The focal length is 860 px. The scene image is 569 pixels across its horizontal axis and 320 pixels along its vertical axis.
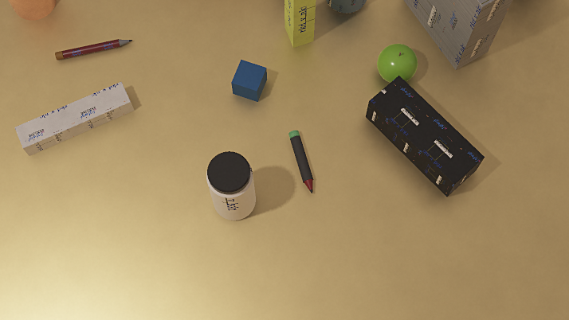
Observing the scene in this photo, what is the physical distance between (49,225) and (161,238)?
18.4cm

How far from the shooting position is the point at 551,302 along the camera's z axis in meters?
1.336

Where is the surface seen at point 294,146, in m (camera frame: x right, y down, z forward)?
(0.016, -0.023, 1.408)

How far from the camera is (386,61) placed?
141.3cm

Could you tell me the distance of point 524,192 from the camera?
1.395 m

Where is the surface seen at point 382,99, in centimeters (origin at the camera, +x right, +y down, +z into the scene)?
(15.5, -9.6, 137.7)

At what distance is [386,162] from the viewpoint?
141.3cm

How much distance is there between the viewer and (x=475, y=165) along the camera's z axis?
1.340 m

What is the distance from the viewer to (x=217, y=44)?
1487mm

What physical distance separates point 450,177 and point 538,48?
317 mm

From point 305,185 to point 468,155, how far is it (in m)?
0.261

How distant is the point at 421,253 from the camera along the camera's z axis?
4.470 ft

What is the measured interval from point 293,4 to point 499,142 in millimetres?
409

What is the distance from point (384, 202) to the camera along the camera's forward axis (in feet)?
4.563

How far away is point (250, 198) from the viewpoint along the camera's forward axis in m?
1.318

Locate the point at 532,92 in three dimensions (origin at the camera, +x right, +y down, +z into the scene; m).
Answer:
(0.416, -0.113, 1.454)
